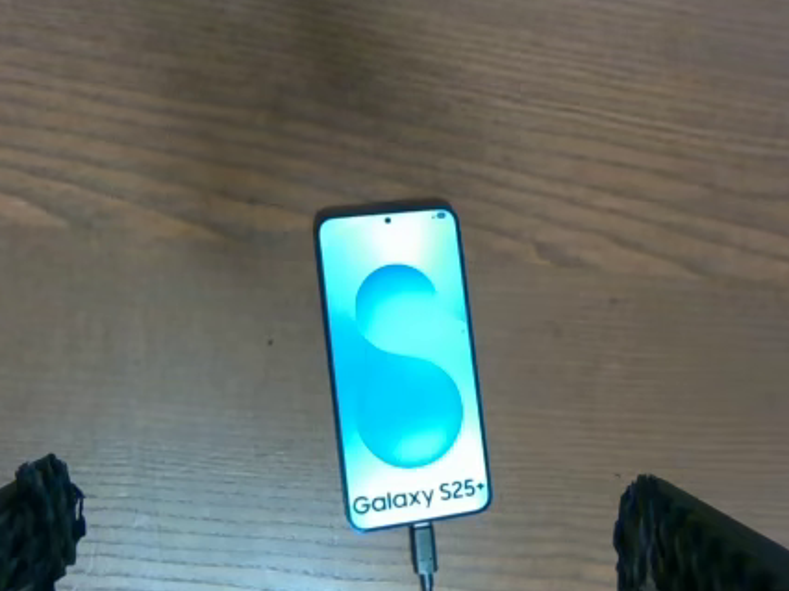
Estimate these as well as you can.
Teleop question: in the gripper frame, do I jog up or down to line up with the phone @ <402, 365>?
It's down.
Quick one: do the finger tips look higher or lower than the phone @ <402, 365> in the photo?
In the photo, the finger tips appear lower than the phone @ <402, 365>.
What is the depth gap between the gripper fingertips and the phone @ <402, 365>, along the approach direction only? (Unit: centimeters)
18.7 centimetres ahead.
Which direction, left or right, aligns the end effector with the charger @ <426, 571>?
Right, I think.
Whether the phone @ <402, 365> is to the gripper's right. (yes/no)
yes
